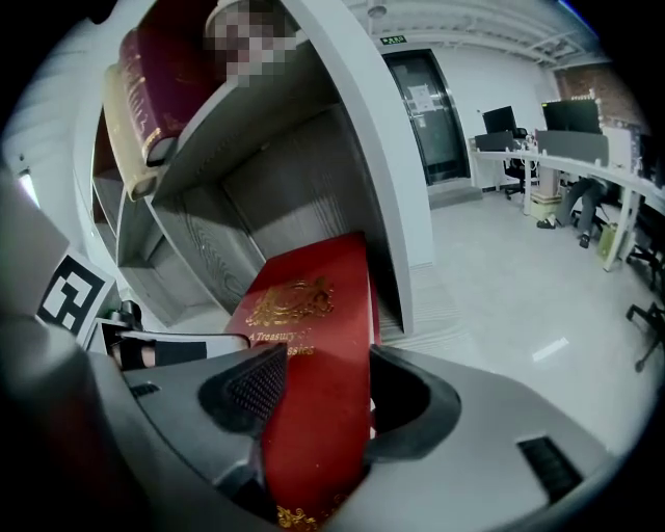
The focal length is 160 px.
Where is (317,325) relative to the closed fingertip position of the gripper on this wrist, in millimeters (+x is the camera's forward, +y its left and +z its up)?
(6, 3, 10)

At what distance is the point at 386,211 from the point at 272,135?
0.670ft

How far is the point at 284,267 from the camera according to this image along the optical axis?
0.213 meters

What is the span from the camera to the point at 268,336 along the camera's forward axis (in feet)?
0.425

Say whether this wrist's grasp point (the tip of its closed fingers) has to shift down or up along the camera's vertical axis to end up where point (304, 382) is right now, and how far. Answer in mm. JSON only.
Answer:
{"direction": "down", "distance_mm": 24}

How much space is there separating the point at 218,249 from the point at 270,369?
0.224 metres

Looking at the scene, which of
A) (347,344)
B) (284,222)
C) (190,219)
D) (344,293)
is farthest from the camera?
(284,222)

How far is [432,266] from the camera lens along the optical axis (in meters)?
0.239

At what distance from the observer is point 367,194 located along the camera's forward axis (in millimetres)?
213

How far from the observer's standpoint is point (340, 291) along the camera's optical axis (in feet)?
0.410

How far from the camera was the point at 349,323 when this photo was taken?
0.107m

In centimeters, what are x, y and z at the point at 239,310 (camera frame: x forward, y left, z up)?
(17.1, 11.0, -5.1)

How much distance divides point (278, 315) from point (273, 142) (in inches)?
9.53

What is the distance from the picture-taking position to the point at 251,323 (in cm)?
15.1

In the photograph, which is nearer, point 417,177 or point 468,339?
point 468,339

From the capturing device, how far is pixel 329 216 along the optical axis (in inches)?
9.62

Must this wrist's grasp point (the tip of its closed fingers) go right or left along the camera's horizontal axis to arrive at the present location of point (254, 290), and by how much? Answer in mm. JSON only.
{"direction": "left", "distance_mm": 96}

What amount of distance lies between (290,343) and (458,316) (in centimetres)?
18.6

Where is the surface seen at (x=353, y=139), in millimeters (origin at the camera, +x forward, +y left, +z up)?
(175, -31, 171)

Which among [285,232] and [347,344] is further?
[285,232]

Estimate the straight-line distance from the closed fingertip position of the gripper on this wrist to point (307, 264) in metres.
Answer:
0.088

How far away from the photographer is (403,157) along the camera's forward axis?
0.597ft

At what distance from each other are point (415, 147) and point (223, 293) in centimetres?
35.6

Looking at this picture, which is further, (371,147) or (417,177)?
(417,177)

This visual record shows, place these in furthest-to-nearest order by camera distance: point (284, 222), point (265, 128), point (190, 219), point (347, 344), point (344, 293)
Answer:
point (284, 222)
point (190, 219)
point (265, 128)
point (344, 293)
point (347, 344)

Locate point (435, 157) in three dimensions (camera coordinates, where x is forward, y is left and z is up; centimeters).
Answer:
(194.9, -170.4, 178.5)

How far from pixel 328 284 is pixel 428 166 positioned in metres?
3.019
